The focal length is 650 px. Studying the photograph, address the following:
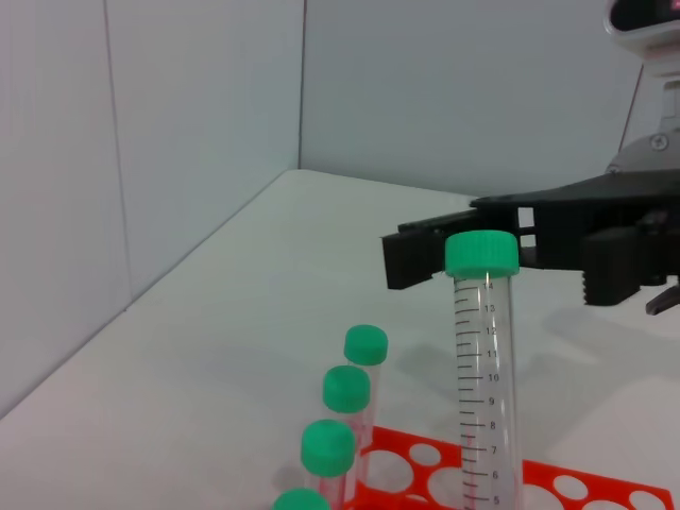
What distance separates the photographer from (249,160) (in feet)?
2.271

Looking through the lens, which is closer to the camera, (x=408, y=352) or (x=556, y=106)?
(x=408, y=352)

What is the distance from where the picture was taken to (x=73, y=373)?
44.7 centimetres

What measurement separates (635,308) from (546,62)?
0.294 meters

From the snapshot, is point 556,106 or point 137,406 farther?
point 556,106

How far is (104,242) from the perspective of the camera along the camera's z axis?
0.473 metres

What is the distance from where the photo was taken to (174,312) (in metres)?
0.521

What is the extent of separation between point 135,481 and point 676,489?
0.322 metres

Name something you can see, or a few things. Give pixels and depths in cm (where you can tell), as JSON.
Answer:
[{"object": "tube", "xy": [485, 371]}, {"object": "rack", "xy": [553, 485], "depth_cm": 32.2}]

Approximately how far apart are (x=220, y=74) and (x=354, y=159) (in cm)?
27.3

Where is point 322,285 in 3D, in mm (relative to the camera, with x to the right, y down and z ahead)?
(-9, 25, 576)

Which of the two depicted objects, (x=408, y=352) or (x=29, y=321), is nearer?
(x=29, y=321)

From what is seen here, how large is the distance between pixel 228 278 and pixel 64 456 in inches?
8.81

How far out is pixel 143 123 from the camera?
19.12 inches

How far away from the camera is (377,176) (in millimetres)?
824

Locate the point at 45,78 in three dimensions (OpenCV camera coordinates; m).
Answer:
(-0.166, -0.104, 0.379)

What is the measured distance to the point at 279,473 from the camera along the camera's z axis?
1.256 ft

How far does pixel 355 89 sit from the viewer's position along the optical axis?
30.80 inches
